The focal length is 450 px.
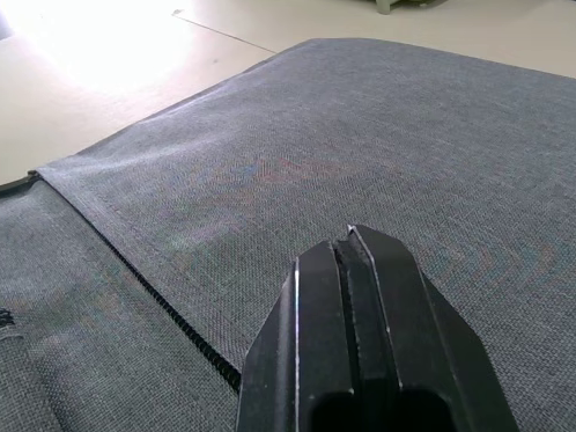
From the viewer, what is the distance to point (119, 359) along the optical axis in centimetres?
10.9

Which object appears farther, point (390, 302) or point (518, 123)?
point (518, 123)

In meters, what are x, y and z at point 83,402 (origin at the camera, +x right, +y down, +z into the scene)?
(-0.044, 0.041, 0.101)

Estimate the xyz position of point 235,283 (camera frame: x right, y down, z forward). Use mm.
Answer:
(-14, 18, 124)

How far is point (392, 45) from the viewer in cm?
24.4

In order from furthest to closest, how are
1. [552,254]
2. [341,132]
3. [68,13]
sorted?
[68,13] → [341,132] → [552,254]

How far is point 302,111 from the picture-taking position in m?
0.196

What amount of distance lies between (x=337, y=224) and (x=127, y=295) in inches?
2.48

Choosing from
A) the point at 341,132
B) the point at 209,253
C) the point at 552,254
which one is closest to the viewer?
the point at 552,254

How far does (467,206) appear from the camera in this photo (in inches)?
5.00

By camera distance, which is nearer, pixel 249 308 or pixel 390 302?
pixel 390 302

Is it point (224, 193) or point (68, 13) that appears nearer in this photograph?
point (224, 193)

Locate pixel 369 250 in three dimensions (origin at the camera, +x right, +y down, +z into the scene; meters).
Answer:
(0.013, 0.006, 0.074)

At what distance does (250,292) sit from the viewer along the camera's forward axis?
12.0 cm

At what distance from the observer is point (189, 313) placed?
11.8 cm

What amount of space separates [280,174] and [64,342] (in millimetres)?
81

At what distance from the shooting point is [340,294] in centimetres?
6.6

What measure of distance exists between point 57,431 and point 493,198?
121mm

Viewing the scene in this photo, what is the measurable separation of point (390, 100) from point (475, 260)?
9.9cm

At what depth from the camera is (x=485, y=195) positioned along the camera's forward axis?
12.9cm

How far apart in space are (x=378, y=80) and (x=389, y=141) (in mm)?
60

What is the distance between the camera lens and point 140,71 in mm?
375
